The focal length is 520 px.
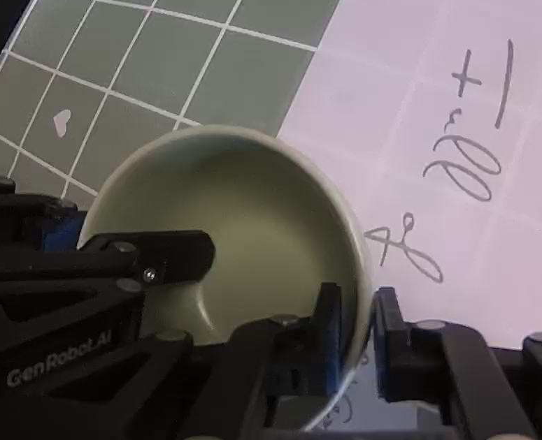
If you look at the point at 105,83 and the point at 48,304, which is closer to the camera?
the point at 48,304

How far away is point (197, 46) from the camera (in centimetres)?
23.7

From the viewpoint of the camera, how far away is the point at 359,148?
0.20 metres

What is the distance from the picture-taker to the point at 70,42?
275 mm

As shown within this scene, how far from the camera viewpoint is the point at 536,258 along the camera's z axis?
0.17 metres

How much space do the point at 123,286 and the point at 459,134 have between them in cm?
12.9

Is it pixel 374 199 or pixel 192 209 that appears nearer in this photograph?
pixel 192 209

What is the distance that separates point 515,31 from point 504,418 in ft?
0.55

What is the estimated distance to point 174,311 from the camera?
0.17 meters

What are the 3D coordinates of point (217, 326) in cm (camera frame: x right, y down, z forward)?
(-1.8, 3.5, 16.8)

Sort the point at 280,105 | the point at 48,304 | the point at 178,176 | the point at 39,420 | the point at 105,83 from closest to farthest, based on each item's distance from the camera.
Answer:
1. the point at 39,420
2. the point at 48,304
3. the point at 178,176
4. the point at 280,105
5. the point at 105,83

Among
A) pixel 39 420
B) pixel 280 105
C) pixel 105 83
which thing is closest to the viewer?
pixel 39 420

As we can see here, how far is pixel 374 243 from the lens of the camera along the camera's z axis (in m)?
0.19

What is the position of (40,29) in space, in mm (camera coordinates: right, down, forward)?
(-147, -113, 289)

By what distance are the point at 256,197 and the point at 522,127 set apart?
0.332 feet

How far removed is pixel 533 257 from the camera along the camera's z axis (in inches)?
6.53

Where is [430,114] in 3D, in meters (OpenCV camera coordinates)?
(0.060, -0.040, 0.189)

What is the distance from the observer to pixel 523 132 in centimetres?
17.3

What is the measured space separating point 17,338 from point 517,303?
6.01 inches

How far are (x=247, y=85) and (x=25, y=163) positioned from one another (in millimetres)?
140

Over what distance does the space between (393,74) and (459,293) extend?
0.09 m

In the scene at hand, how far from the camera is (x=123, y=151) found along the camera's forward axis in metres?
0.24
